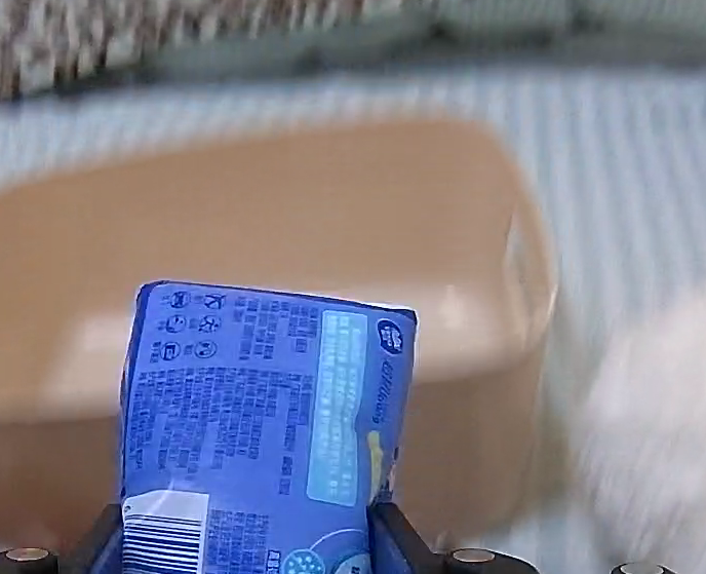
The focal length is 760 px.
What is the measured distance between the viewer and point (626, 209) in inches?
20.23

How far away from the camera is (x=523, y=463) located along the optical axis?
302 mm

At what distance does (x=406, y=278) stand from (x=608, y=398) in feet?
0.668

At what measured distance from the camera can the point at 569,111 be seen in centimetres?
62.7

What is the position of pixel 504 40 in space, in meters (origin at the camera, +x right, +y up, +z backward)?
(0.163, 0.258, -0.771)

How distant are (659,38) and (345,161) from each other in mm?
450

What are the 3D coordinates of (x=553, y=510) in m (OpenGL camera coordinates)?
(0.093, -0.099, -0.329)

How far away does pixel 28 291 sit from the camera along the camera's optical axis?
44.5 centimetres

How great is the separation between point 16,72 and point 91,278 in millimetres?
410

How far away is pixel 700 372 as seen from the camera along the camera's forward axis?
258mm

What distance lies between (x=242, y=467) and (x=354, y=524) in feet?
0.072

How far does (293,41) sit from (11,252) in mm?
406

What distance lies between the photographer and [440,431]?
268 millimetres

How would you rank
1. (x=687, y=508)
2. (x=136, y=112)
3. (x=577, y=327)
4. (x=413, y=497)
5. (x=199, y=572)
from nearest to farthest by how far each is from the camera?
(x=199, y=572) < (x=687, y=508) < (x=413, y=497) < (x=577, y=327) < (x=136, y=112)

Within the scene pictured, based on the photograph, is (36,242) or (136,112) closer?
(36,242)

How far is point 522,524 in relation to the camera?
326 mm

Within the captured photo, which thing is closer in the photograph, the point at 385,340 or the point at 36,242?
the point at 385,340

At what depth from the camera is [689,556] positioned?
24.6 cm

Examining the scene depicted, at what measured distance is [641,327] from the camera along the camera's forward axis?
0.285 meters

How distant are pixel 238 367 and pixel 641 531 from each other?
0.183m

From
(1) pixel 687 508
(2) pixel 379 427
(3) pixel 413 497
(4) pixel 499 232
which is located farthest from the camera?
(4) pixel 499 232

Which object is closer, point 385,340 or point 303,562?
point 303,562

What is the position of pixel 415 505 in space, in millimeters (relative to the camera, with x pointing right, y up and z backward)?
(26, -86, -298)
